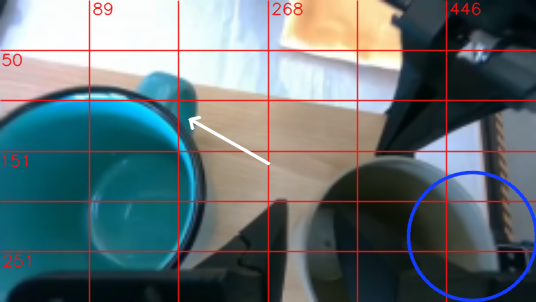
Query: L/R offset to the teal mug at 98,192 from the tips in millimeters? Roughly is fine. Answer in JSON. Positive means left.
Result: {"left_mm": 145}
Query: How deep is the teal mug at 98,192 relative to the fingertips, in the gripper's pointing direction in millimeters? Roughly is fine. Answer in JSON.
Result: {"value_mm": 86}
